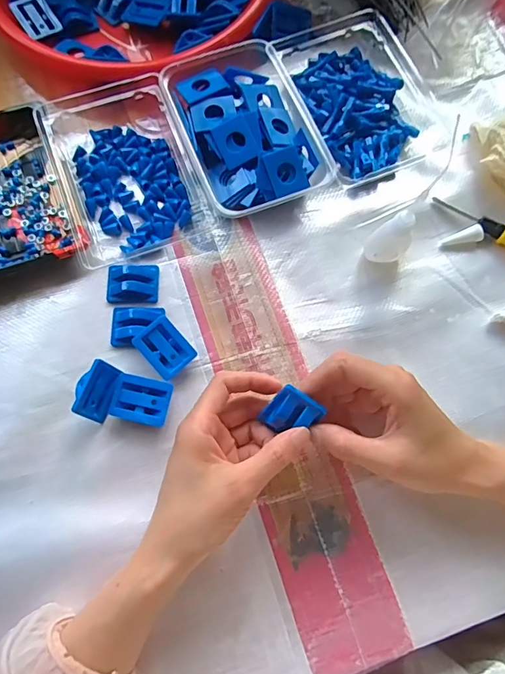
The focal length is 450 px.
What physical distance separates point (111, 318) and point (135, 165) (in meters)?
0.15

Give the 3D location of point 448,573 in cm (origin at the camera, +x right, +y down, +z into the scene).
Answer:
(14.6, 17.7, 34.4)

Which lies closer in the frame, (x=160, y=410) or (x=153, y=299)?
(x=160, y=410)

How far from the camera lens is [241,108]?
0.41m

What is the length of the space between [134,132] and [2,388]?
0.26 m

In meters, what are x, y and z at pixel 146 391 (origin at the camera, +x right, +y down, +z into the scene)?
(-0.085, 0.043, 0.358)

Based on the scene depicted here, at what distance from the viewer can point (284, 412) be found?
313mm

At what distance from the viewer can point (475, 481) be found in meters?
0.31

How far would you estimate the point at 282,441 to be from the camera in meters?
0.30

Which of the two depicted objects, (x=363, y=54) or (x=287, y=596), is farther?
(x=363, y=54)

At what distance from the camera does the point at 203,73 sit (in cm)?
42.0

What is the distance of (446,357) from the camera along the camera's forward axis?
0.39 m

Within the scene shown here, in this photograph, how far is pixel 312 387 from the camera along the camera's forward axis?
313 millimetres

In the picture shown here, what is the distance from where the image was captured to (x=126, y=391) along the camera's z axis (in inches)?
14.06

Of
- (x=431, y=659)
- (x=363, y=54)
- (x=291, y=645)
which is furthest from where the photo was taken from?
(x=363, y=54)

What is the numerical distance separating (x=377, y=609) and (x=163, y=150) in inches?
16.67

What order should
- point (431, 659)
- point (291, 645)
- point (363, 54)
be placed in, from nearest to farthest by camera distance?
point (291, 645)
point (431, 659)
point (363, 54)

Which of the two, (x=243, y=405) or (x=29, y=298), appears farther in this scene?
(x=29, y=298)

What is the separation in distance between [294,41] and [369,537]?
48.0cm

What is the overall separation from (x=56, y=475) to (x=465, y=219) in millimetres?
416

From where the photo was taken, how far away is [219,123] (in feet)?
1.33

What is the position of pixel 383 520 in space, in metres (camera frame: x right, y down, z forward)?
(0.099, 0.140, 0.349)

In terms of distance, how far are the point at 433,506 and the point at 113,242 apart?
0.35m
